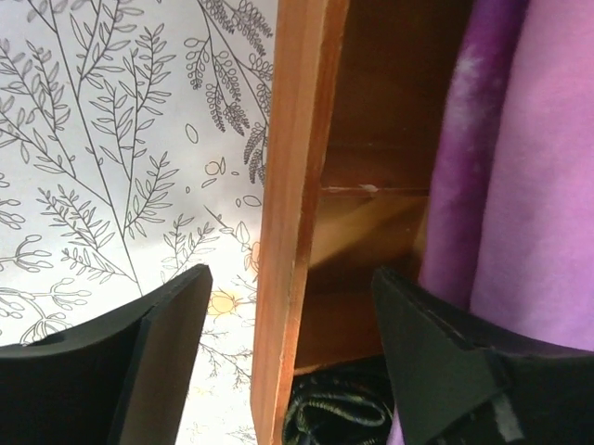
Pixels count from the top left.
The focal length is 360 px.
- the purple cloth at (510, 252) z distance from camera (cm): 9.2
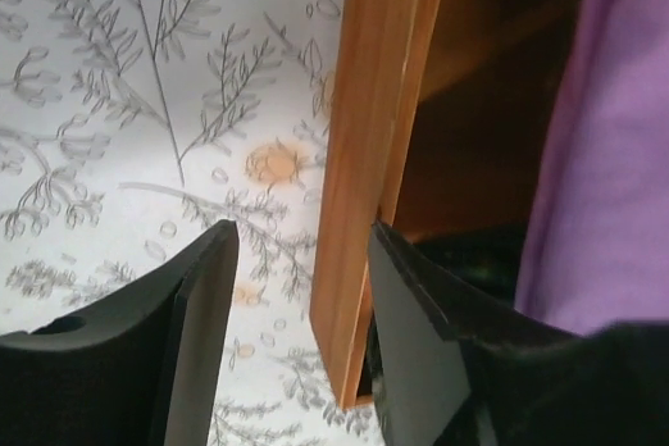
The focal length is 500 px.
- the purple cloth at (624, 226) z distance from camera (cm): 11.2
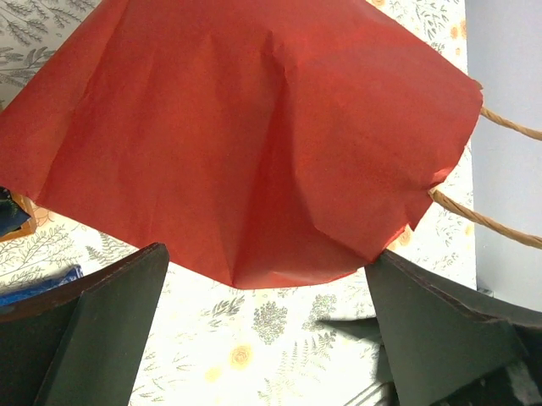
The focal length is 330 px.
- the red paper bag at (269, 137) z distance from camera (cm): 17.6
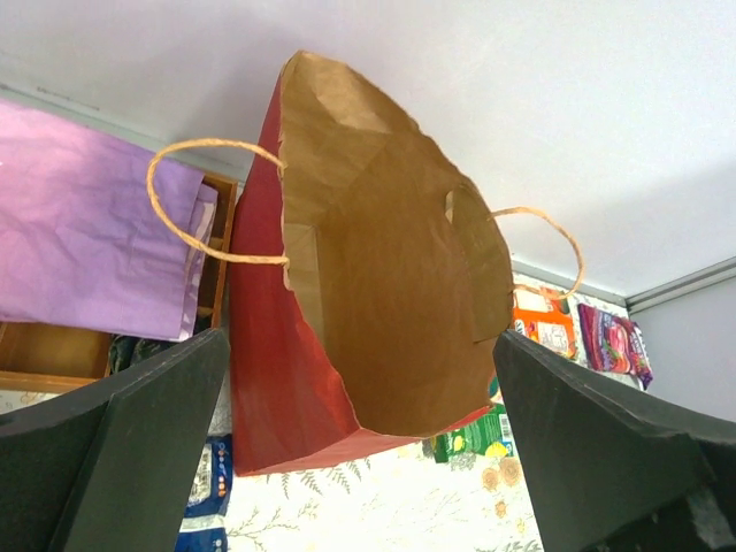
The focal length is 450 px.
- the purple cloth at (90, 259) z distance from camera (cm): 37.6
